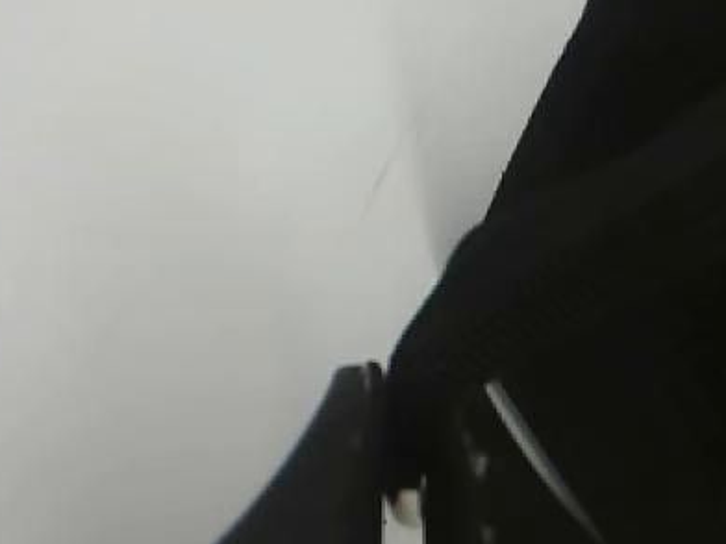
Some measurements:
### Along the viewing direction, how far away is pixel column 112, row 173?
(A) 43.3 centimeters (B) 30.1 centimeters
B

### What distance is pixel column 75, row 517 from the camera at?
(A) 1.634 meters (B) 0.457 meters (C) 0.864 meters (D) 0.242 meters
D

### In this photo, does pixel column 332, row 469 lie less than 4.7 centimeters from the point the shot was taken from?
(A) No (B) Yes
A

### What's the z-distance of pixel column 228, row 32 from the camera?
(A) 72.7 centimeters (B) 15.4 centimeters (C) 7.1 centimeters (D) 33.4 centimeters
D

